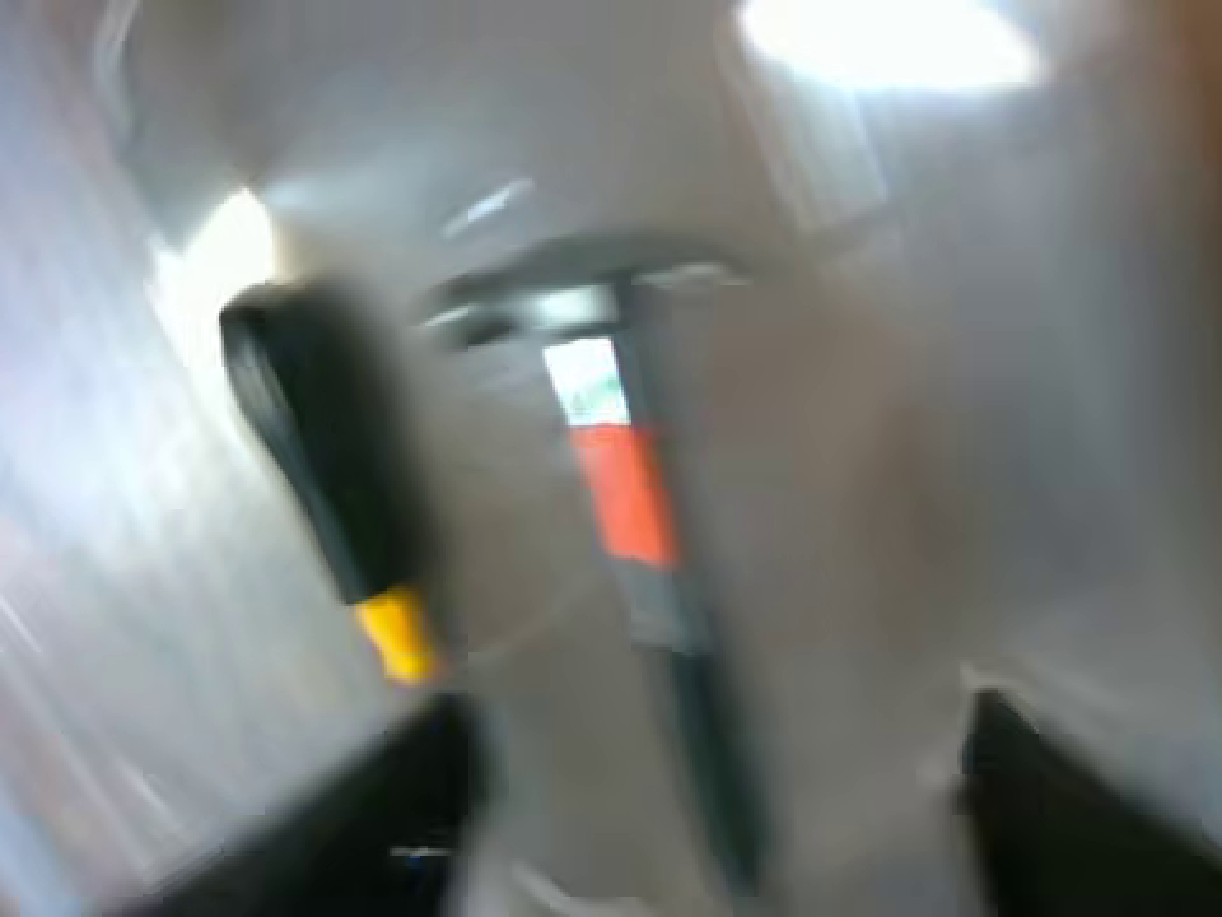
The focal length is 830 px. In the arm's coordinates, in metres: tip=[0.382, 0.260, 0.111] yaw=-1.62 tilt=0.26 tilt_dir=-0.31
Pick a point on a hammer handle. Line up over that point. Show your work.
Hammer handle: at (650, 574)
Going straight down, the gripper lands at: (675, 506)
Offset right in the picture ~ -0.007 m
Offset up in the picture ~ -0.018 m
Picture right, in the arm's axes = (cos(yaw), sin(yaw)) = (cos(-1.62), sin(-1.62)) = (-0.049, -0.999)
Picture up, in the arm's axes = (-sin(yaw), cos(yaw)) = (0.999, -0.049)
Move = offset right * picture right + offset up * picture up = -0.007 * (-0.049, -0.999) + (-0.018) * (0.999, -0.049) = (-0.018, 0.008) m
New position = tip + move = (0.382, 0.260) + (-0.018, 0.008) = (0.364, 0.268) m
Length of the move = sqrt((-0.018)**2 + 0.008**2) = 0.01970 m
Already lined up (within 0.02 m)? 0.01970 < 0.02, so yes
